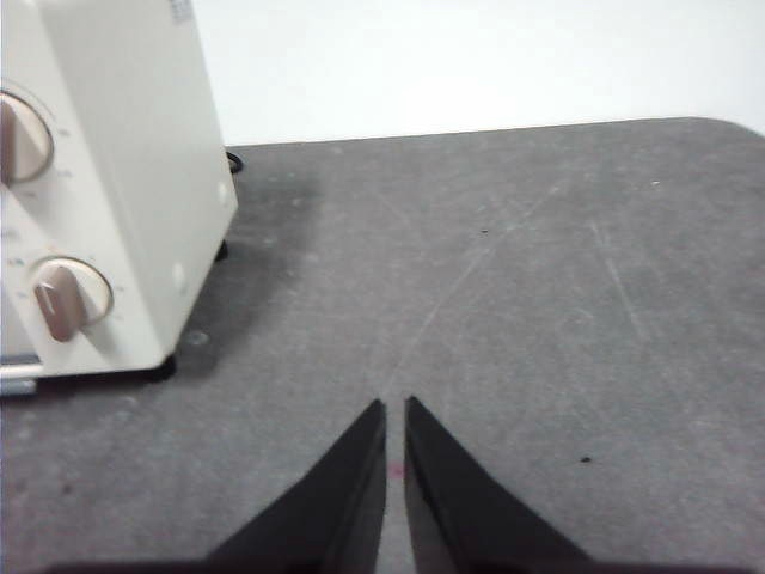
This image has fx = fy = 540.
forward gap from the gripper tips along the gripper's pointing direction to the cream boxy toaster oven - 5.5 inches.
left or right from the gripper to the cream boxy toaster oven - Left.
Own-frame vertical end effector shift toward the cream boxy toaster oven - Up.
